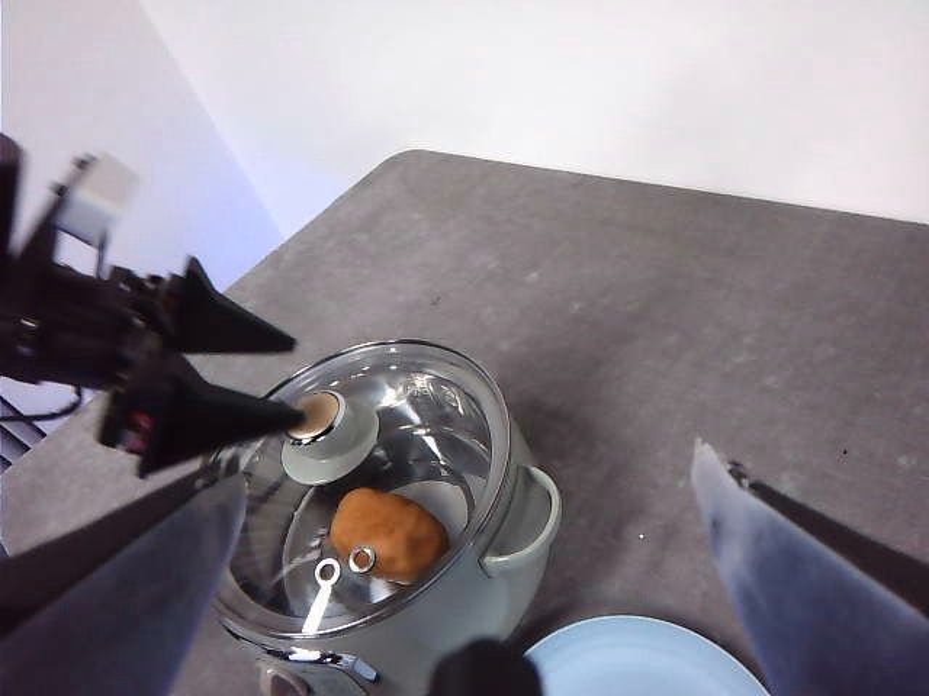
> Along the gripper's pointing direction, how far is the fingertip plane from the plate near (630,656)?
around 0.216 meters
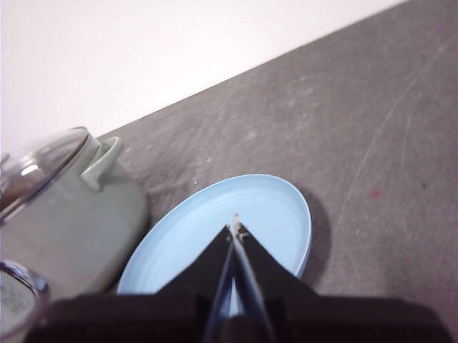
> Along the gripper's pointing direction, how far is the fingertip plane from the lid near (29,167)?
around 0.318 meters
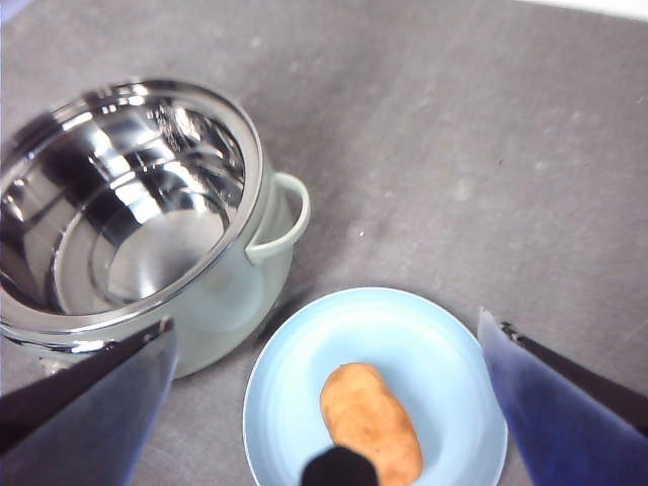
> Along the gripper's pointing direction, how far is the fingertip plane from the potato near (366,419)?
around 0.133 meters
